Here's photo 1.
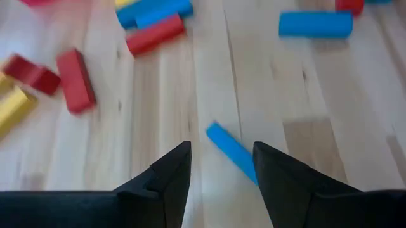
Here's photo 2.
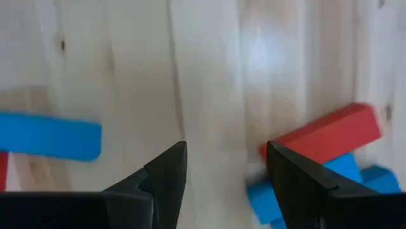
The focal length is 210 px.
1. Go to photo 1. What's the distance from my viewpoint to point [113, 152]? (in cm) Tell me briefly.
Around 22.7 centimeters.
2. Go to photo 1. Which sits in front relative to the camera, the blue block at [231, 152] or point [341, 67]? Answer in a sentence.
Pretty sure it's the blue block at [231, 152].
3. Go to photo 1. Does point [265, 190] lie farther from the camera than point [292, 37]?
no
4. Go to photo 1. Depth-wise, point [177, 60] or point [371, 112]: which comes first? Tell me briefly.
Closer: point [371, 112]
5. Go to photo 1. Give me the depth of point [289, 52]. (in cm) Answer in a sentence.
It's about 23.6 centimeters away.
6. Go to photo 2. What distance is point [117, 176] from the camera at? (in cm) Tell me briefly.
15.8 centimeters or so.
